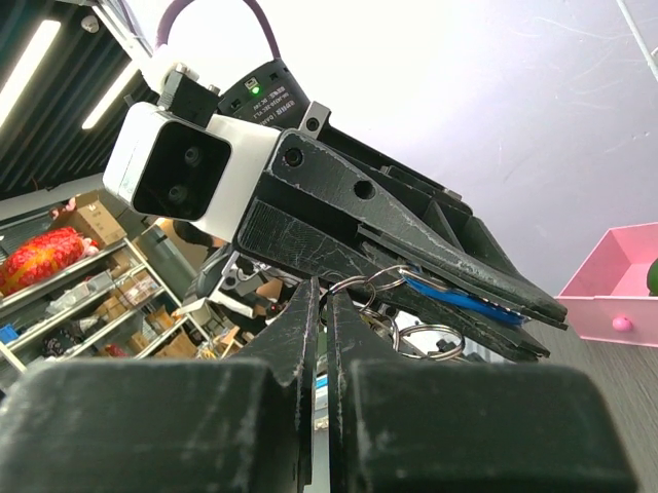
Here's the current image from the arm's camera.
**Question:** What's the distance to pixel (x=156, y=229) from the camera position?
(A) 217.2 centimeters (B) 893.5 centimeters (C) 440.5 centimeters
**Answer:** (C) 440.5 centimeters

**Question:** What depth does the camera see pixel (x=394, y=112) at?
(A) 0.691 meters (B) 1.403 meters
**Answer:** (A) 0.691 meters

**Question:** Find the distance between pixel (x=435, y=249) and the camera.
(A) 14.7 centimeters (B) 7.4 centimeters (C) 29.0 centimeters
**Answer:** (A) 14.7 centimeters

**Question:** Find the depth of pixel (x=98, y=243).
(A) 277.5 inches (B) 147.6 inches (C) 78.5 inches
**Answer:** (B) 147.6 inches

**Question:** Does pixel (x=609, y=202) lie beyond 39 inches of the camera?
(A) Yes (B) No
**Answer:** (B) No

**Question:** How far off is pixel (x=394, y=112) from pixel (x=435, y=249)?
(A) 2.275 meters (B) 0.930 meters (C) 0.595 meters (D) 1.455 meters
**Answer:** (C) 0.595 meters

